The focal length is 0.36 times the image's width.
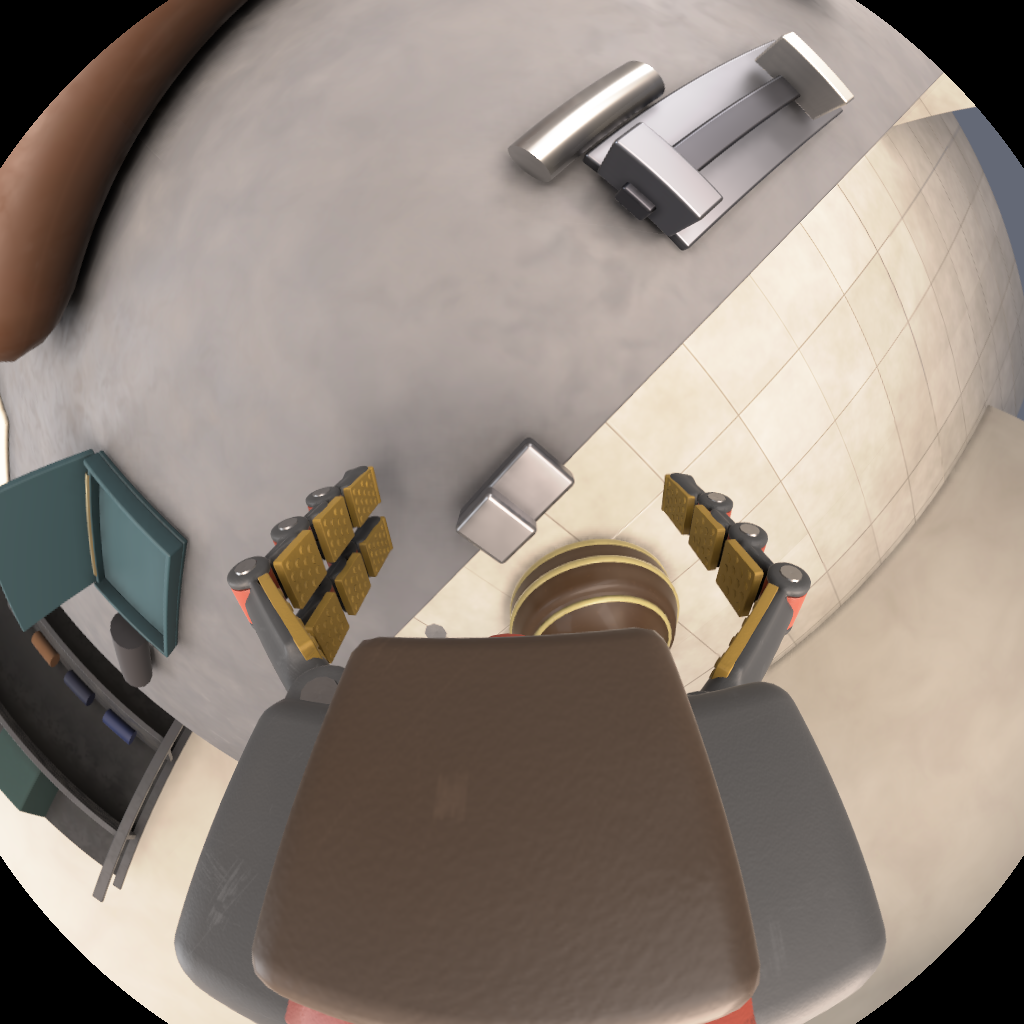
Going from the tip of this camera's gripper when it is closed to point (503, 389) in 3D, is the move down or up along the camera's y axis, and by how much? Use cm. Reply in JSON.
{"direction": "up", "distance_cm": 5.6}

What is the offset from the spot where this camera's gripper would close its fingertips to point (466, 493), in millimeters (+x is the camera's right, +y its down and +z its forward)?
(-30, -4, 40)

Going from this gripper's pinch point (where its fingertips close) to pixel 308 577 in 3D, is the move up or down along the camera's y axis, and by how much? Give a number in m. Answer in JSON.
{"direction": "down", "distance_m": 0.027}

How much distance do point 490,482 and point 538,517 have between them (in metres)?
0.03

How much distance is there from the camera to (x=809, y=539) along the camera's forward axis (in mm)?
1082

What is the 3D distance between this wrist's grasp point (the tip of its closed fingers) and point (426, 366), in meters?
0.08

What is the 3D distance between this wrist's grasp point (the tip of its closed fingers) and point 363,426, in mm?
98

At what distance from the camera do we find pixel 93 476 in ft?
0.56

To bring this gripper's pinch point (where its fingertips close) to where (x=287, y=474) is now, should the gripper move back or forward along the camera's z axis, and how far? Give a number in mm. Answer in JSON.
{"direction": "forward", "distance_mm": 35}

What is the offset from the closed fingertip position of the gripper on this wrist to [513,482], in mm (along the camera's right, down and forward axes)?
(-4, -9, 21)

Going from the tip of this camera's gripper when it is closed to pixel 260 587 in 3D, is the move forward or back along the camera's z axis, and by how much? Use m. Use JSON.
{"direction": "back", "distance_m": 0.087}

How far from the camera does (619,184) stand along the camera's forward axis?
118 millimetres

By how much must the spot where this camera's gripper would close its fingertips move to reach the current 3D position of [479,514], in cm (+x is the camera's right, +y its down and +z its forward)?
(-2.1, 0.7, 1.7)

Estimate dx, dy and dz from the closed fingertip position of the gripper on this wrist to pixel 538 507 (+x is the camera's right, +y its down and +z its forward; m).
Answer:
(0.009, 0.004, 0.027)

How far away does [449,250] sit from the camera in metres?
0.15

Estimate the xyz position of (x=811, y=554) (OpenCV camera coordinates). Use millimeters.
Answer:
(1166, 165, 1113)

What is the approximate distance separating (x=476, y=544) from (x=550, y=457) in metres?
0.06

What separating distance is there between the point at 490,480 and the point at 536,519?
0.107 ft

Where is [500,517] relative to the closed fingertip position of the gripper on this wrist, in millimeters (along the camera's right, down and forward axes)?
(-10, 9, 18)

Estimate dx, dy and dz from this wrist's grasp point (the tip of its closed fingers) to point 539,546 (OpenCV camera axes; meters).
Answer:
(0.077, 0.108, 0.929)
